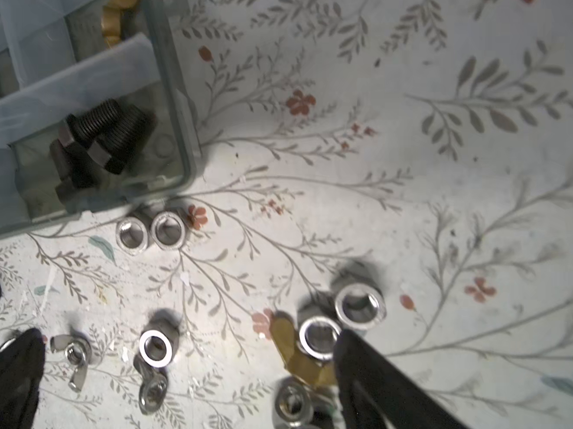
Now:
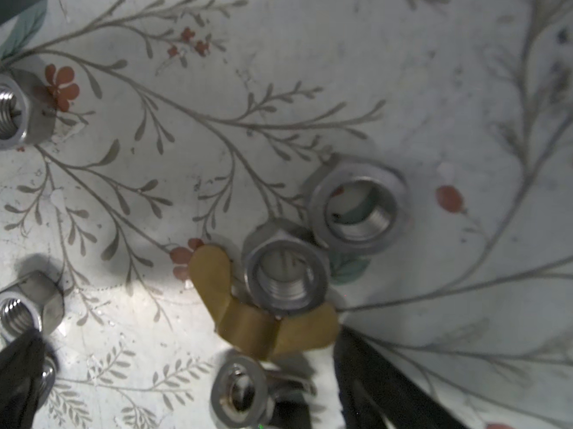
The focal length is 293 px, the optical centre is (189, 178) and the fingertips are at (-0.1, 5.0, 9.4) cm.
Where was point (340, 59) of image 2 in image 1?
[350, 227]
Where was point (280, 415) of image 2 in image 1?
[317, 419]
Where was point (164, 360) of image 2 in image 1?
[241, 383]
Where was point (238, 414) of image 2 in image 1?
[292, 415]
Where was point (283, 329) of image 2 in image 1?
[322, 370]
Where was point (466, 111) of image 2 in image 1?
[412, 260]
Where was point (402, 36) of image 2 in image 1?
[380, 221]
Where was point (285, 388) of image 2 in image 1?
[320, 402]
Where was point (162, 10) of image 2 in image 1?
[259, 189]
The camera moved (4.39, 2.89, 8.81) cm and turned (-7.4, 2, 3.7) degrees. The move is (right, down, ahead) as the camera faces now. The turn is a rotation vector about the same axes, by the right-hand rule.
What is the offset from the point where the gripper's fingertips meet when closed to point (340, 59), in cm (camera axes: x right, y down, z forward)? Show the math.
Match in image 1: (350, 227)
Lens distortion: small, but non-square pixels can throw off triangulation
Depth by eye ≈ 8.0 cm
Right of the camera ≈ 4.1 cm
Down from the camera ≈ -3.1 cm
Offset = (right, down, depth) - fingertips = (4.1, -3.1, 8.0) - (-0.1, 5.0, 9.4) = (4.2, -8.1, -1.4) cm
Between the fingers? no
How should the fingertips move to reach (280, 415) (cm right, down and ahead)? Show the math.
Match in image 1: (317, 419)
Lens distortion: small, but non-square pixels can throw off triangulation
Depth by eye ≈ 9.4 cm
Right of the camera ≈ 3.0 cm
Down from the camera ≈ 7.2 cm
Offset = (right, down, depth) - fingertips = (3.0, 7.2, 9.4) - (-0.1, 5.0, 9.4) = (3.1, 2.2, 0.0) cm
Between the fingers? no
